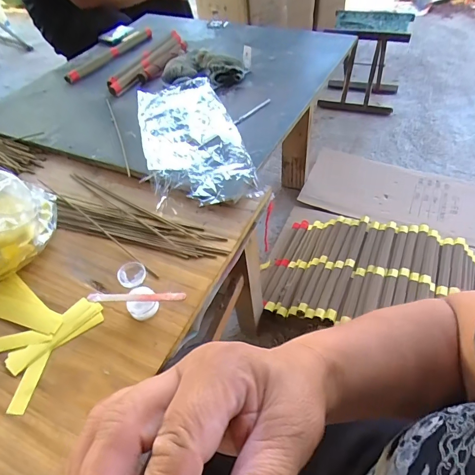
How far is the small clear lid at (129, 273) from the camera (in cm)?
50.0
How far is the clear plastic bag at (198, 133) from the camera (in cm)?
69.1
